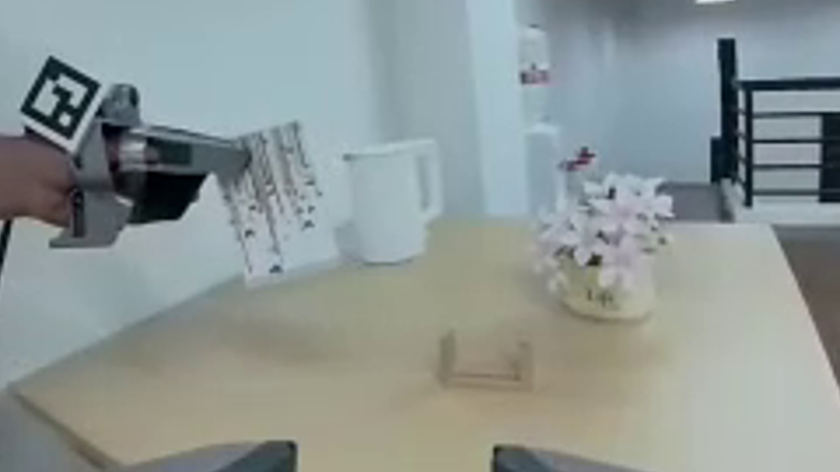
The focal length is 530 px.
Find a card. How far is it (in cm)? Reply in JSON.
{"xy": [281, 222], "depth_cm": 45.7}
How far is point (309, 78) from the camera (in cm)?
126.4
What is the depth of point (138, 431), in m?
0.530
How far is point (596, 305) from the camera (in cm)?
69.6
